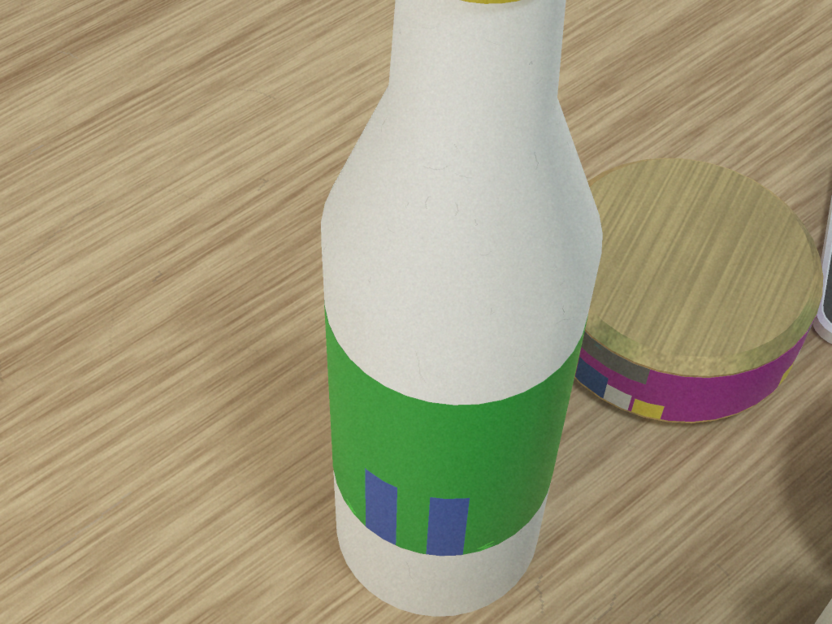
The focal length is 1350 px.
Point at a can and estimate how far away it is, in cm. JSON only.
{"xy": [695, 291], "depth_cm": 40.8}
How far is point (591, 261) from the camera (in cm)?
27.9
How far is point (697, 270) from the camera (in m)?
0.413
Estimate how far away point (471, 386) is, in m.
0.284
